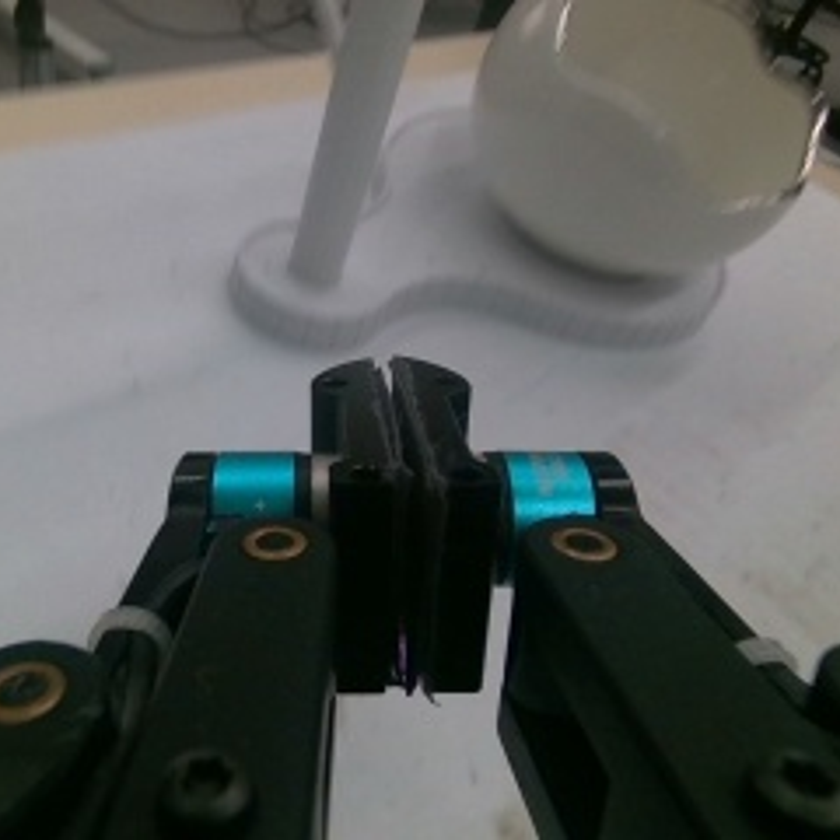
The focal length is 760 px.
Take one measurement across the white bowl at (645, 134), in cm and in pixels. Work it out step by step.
Physical size: about 13.7 cm
Edges: (477, 138), (817, 138)
Size in pixels = 817 - 477 = 340 px
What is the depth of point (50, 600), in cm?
18.2
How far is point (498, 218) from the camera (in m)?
0.329
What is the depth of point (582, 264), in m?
0.307
